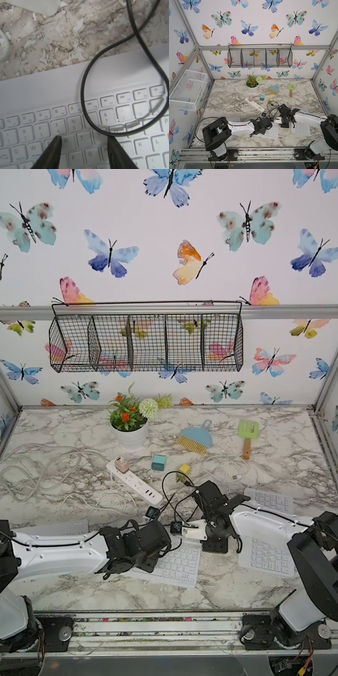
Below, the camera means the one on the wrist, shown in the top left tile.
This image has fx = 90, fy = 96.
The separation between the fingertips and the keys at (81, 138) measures 0.7 cm.
